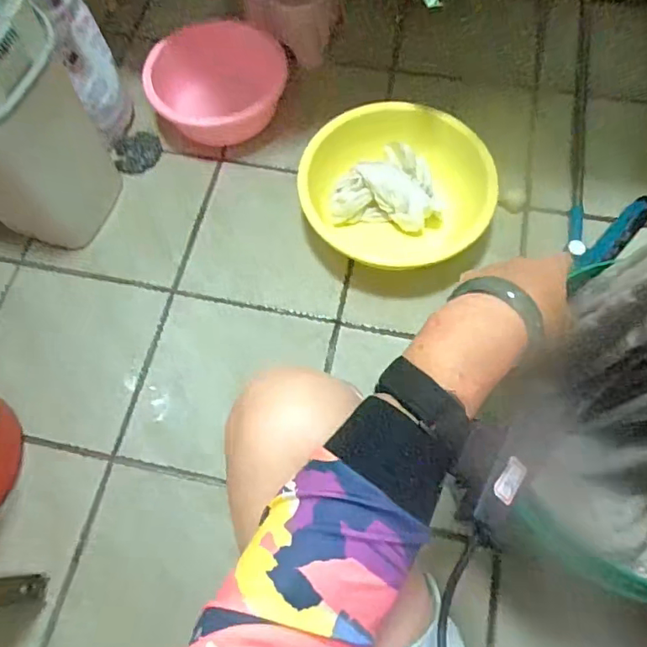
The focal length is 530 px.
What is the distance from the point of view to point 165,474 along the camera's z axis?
2.736ft

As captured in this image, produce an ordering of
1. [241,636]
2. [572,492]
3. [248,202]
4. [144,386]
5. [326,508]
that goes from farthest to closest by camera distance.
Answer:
[248,202] > [144,386] > [572,492] > [326,508] > [241,636]

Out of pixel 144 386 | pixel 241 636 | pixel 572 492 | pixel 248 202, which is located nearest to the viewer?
pixel 241 636

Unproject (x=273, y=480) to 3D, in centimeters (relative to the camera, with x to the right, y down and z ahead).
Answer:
(-3.2, 9.9, 33.6)

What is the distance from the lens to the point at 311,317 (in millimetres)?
923

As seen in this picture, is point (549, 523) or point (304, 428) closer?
point (304, 428)

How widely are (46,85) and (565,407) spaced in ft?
3.10

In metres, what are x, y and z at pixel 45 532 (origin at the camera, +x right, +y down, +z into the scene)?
(-0.414, 0.311, 0.794)

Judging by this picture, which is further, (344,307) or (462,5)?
(462,5)

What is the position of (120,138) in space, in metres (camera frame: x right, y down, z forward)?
(-0.404, -0.368, 1.059)

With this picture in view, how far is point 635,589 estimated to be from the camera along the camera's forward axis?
51.1cm

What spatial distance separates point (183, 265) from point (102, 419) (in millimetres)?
308

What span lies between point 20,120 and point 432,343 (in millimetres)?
891

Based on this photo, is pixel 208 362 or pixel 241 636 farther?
pixel 208 362

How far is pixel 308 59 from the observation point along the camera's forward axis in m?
1.13

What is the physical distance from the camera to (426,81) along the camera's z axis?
110.2cm

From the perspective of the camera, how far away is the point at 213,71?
1.02 meters

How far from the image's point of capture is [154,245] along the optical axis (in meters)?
1.01

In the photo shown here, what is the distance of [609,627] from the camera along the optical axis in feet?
2.17

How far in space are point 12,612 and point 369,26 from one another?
116.9 centimetres

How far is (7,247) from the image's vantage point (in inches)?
38.11

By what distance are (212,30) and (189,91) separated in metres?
0.12

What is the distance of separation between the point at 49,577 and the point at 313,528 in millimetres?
679
